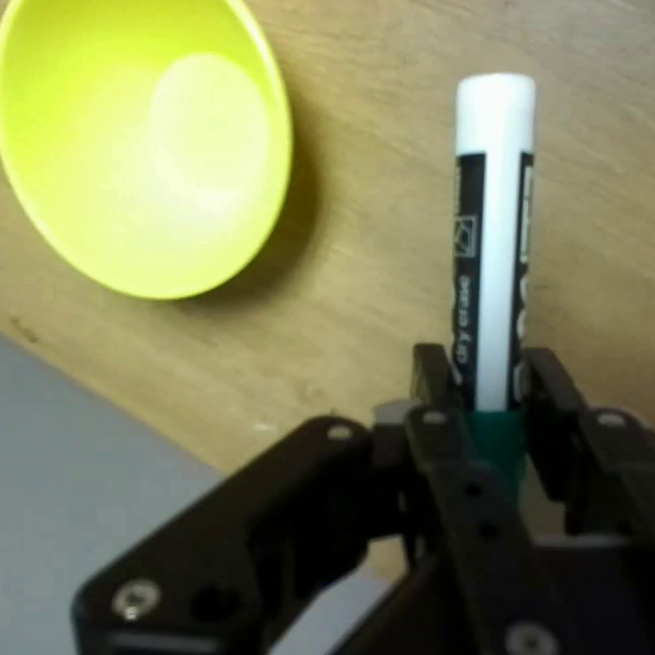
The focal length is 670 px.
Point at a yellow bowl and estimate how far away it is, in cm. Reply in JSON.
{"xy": [140, 101], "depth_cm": 39.0}
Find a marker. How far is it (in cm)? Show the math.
Location: (496, 96)
Endpoints: (486, 411), (497, 74)
Size in pixels = sqrt((497 - 486)^2 + (411 - 74)^2) = 337 px
True size: about 7.4 cm
Distance from the camera = focal length * true size / size in pixels = 670 * 7.4 / 337 = 14.7 cm
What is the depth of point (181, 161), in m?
0.399
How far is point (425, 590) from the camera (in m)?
0.087
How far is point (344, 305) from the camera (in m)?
0.397
